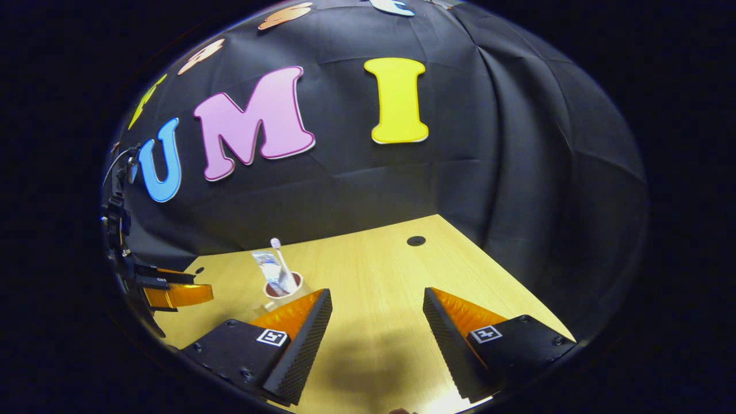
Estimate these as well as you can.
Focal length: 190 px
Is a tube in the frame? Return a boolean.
true
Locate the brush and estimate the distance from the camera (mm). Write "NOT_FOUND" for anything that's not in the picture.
(x=276, y=244), 302 mm
